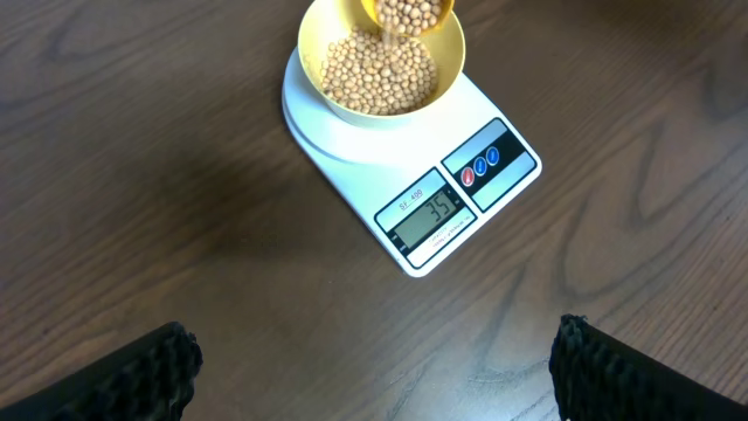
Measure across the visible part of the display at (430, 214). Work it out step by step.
True size ≈ 5.1 cm
Edges: (402, 239), (449, 199)
Apparent size = √((449 − 402)² + (239 − 199)²) = 62 px
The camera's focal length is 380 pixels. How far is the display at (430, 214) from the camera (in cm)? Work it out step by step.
Distance from the camera = focal length × true size / apparent size = 380 × 5.1 / 62 = 31.3 cm
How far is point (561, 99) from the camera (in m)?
0.357
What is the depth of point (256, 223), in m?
0.316
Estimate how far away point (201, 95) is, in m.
0.343
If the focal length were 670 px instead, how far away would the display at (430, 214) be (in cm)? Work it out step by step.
Distance from the camera = focal length × true size / apparent size = 670 × 5.1 / 62 = 55.1 cm
